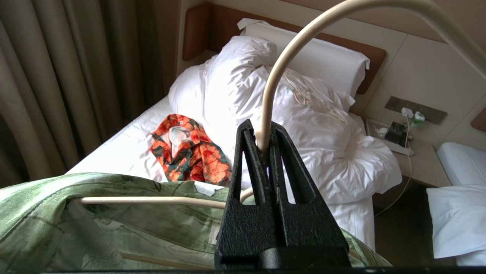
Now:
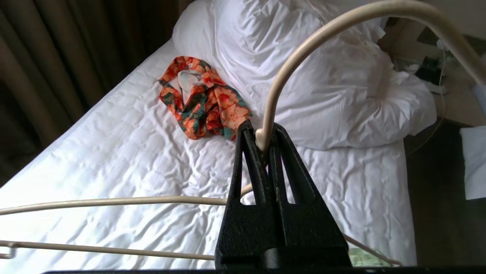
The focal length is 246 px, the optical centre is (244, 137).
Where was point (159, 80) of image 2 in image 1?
[152, 134]
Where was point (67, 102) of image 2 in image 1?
[63, 146]
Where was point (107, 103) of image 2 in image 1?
[101, 152]
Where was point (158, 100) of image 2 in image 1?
[148, 152]
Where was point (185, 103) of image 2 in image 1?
[173, 156]
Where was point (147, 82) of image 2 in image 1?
[141, 135]
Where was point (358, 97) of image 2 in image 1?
[325, 159]
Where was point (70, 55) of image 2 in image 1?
[73, 104]
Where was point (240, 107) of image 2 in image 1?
[222, 163]
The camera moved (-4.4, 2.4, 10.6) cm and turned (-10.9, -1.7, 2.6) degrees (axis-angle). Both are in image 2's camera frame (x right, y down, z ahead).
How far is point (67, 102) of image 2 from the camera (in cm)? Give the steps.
In image 1: (63, 146)
Lens distortion: small
With the camera's turn undone = (63, 146) rotated by (10.9, 1.7, -2.6) degrees = (72, 107)
Parallax in x = 72 - 67 = 5 px, too small to triangulate
Depth ~ 145.3 cm
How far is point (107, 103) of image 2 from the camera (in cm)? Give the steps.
In image 1: (101, 152)
Lens distortion: small
With the camera's turn undone = (101, 152) rotated by (10.9, 1.7, -2.6) degrees = (110, 111)
Parallax in y = 111 - 103 = 8 px, too small to triangulate
Depth ~ 92.3 cm
